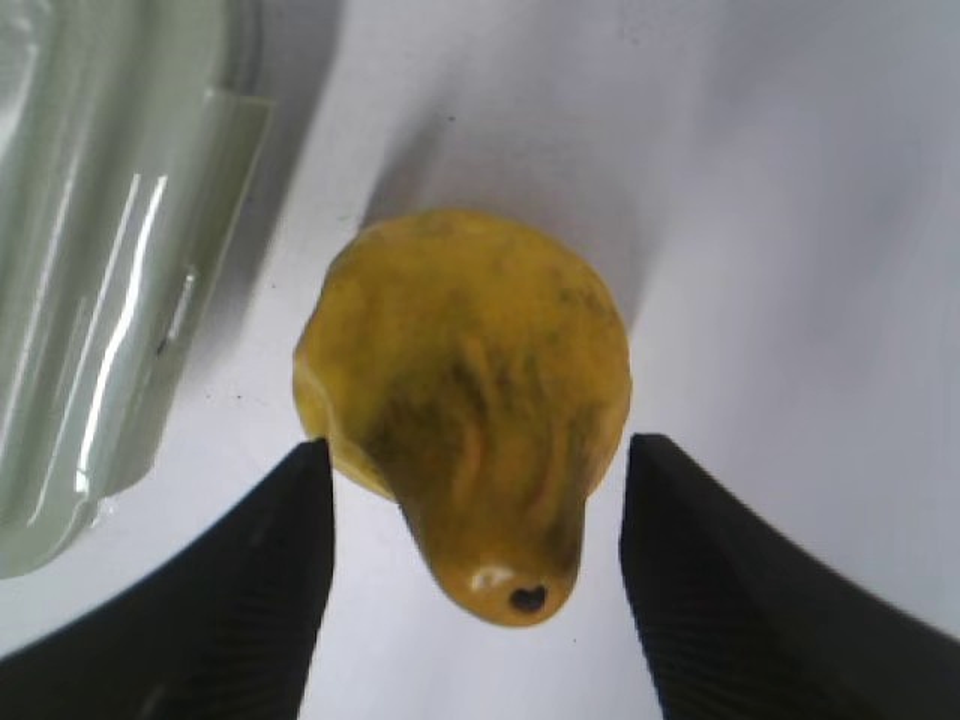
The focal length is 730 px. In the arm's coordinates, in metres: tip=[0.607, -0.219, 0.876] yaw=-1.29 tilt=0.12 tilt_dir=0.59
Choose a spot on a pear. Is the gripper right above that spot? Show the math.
Pear: at (467, 407)
Going straight down, the gripper lands at: (476, 487)
Error right in the picture ~ -0.001 m
Error up in the picture ~ 0.011 m
Picture right, in the arm's axes = (cos(yaw), sin(yaw)) = (cos(-1.29), sin(-1.29)) = (0.277, -0.961)
Picture up, in the arm's axes = (-sin(yaw), cos(yaw)) = (0.961, 0.277)
Move = error right * picture right + error up * picture up = -0.001 * (0.277, -0.961) + 0.011 * (0.961, 0.277) = (0.010, 0.004) m
New position = tip + move = (0.607, -0.219) + (0.010, 0.004) = (0.617, -0.215) m
Distance to move = sqrt(0.010**2 + 0.004**2) = 0.011 m
Lined up (within 0.02 m)? 0.011 < 0.02, so yes
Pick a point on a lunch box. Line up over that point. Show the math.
Lunch box: at (105, 225)
Going straight down, the gripper lands at: (476, 487)
Error right in the picture ~ -0.063 m
Error up in the picture ~ 0.040 m
Picture right, in the arm's axes = (cos(yaw), sin(yaw)) = (cos(-1.29), sin(-1.29)) = (0.277, -0.961)
Picture up, in the arm's axes = (-sin(yaw), cos(yaw)) = (0.961, 0.277)
Move = error right * picture right + error up * picture up = -0.063 * (0.277, -0.961) + 0.040 * (0.961, 0.277) = (0.021, 0.072) m
New position = tip + move = (0.607, -0.219) + (0.021, 0.072) = (0.628, -0.147) m
Distance to move = sqrt(0.021**2 + 0.072**2) = 0.075 m
Lined up before moving (within 0.02 m)? 0.075 >= 0.02, so no
